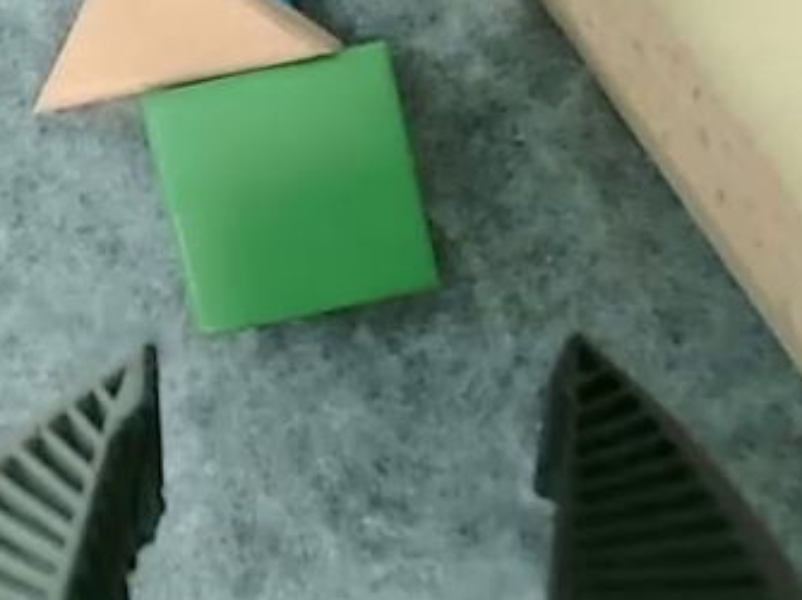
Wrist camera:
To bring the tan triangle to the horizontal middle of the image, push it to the right.
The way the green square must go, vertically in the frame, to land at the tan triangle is up.
